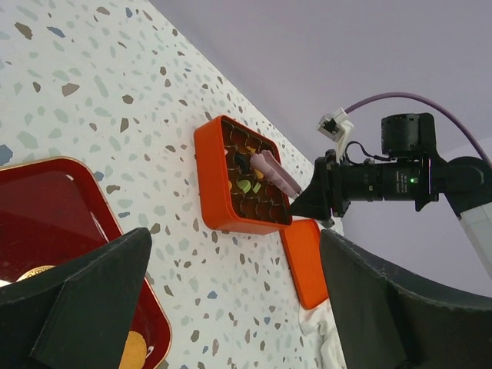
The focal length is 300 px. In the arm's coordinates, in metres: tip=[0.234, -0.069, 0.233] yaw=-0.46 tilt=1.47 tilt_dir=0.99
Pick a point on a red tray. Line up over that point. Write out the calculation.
Red tray: at (57, 217)
Going straight down, the gripper lands at: (47, 299)
Offset right in the picture ≈ -0.018 m (measured in the arm's xy plane; from this camera angle, the point appears right of the landing spot)
Offset up in the picture ≈ 0.075 m
Picture right, in the arm's axes = (cos(yaw), sin(yaw)) = (cos(-0.46), sin(-0.46)) = (0.896, -0.444)
Picture up, in the arm's axes = (-sin(yaw), cos(yaw)) = (0.444, 0.896)
Move = offset right * picture right + offset up * picture up = -0.018 * (0.896, -0.444) + 0.075 * (0.444, 0.896) = (0.017, 0.075) m
Goal = tip + move = (0.234, -0.069) + (0.017, 0.075) = (0.251, 0.006) m
Distance to move = sqrt(0.017^2 + 0.075^2) = 0.077 m
Lined up before moving (within 0.02 m)? 0.077 >= 0.02, so no
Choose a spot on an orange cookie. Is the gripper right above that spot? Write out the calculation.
Orange cookie: at (135, 347)
Going straight down, the gripper lands at: (47, 299)
Offset right in the picture ≈ 0.092 m
Offset up in the picture ≈ -0.035 m
Picture right, in the arm's axes = (cos(yaw), sin(yaw)) = (cos(-0.46), sin(-0.46)) = (0.896, -0.444)
Picture up, in the arm's axes = (-sin(yaw), cos(yaw)) = (0.444, 0.896)
Move = offset right * picture right + offset up * picture up = 0.092 * (0.896, -0.444) + (-0.035) * (0.444, 0.896) = (0.067, -0.072) m
Goal = tip + move = (0.234, -0.069) + (0.067, -0.072) = (0.301, -0.141) m
Distance to move = sqrt(0.067^2 + (-0.072)^2) = 0.098 m
Lined up (within 0.02 m)? 0.098 >= 0.02, so no
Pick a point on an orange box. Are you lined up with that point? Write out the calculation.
Orange box: at (233, 211)
Going straight down, the gripper lands at: (47, 299)
Offset right in the picture ≈ 0.181 m
Offset up in the picture ≈ 0.146 m
Picture right, in the arm's axes = (cos(yaw), sin(yaw)) = (cos(-0.46), sin(-0.46)) = (0.896, -0.444)
Picture up, in the arm's axes = (-sin(yaw), cos(yaw)) = (0.444, 0.896)
Move = offset right * picture right + offset up * picture up = 0.181 * (0.896, -0.444) + 0.146 * (0.444, 0.896) = (0.227, 0.050) m
Goal = tip + move = (0.234, -0.069) + (0.227, 0.050) = (0.461, -0.019) m
Distance to move = sqrt(0.227^2 + 0.050^2) = 0.232 m
Lined up (within 0.02 m)? 0.232 >= 0.02, so no
